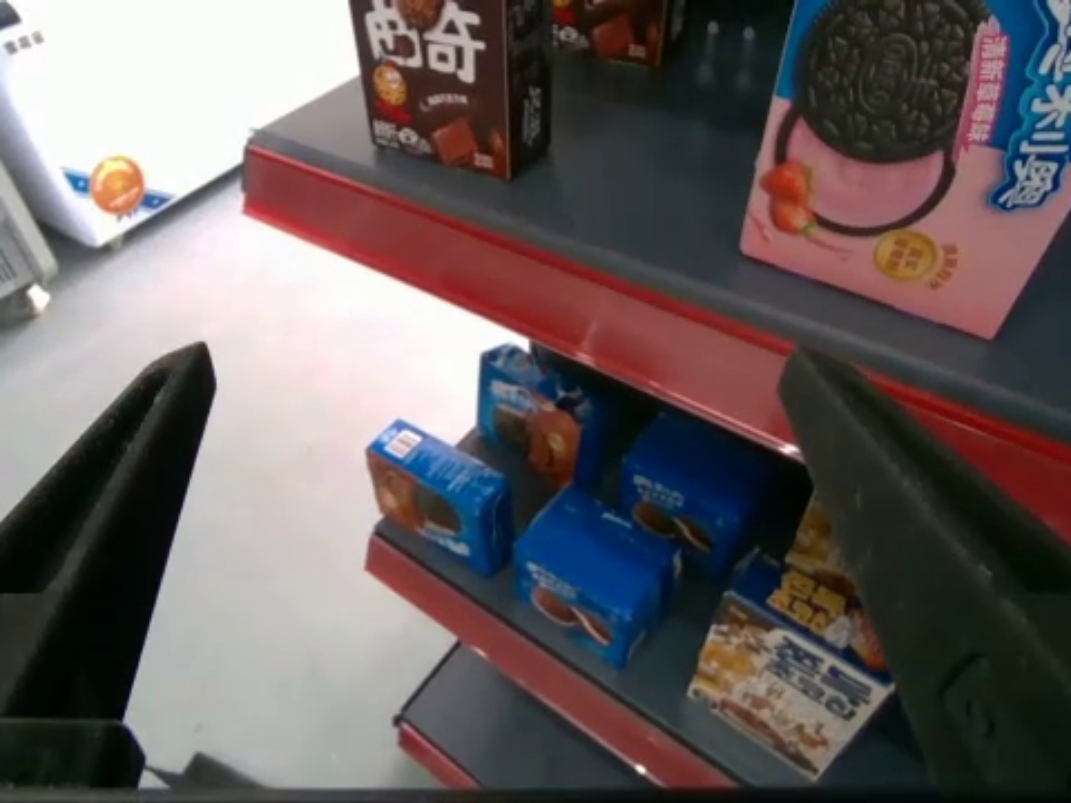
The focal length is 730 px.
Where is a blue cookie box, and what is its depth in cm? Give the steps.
Location: (585, 556)
Edges: (530, 526), (659, 618)
Size in the image = sqrt((659 - 530)^2 + (618 - 526)^2) = 158 px
Physical size ≈ 12.4 cm
Depth = focal length * physical size / size in the image = 730 * 12.4 / 158 = 57.3 cm
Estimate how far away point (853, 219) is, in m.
0.261
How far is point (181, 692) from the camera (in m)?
1.146
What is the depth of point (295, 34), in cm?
224.9
